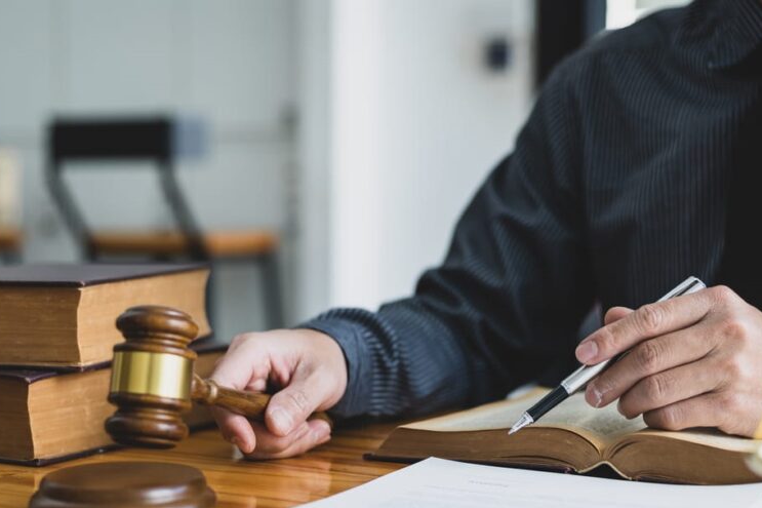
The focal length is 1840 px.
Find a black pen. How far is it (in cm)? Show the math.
Pixel: (589, 368)
Edge pixels: (509, 434), (698, 278)
Size in pixels = sqrt((698 - 509)^2 + (434 - 278)^2) = 245 px
Physical size: about 14.9 cm
Distance = focal length * physical size / size in pixels = 1840 * 14.9 / 245 = 111.9 cm
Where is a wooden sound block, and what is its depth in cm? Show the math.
Pixel: (122, 494)
Edge pixels: (28, 502), (212, 492)
Size in pixels = sqrt((212 - 28)^2 + (502 - 492)^2) = 184 px
Physical size: about 9.8 cm
Distance = focal length * physical size / size in pixels = 1840 * 9.8 / 184 = 98.0 cm
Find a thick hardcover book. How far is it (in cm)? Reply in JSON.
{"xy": [616, 448], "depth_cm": 108.5}
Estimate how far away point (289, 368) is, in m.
1.224
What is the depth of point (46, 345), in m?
1.130
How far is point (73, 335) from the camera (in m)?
1.123
